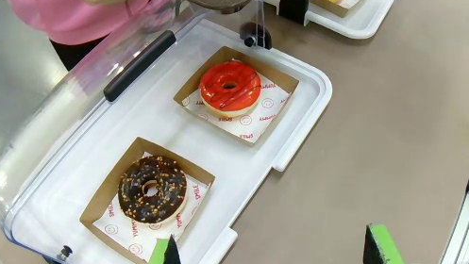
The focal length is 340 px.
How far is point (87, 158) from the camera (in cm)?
46.3
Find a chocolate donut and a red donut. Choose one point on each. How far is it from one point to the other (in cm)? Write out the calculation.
Chocolate donut: pixel (159, 173), depth ≈ 41.8 cm
Red donut: pixel (230, 86), depth ≈ 50.2 cm
Gap in the image plane ≈ 14.8 cm
Depth gap = 50.2 - 41.8 = 8.4 cm
Straight-line distance = √(gap in the image plane² + depth gap²) = √(14.8² + 8.4²) = 17.0 cm
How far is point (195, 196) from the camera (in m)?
0.43
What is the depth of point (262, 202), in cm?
44.5
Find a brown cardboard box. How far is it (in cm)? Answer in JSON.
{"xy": [107, 190], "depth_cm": 41.8}
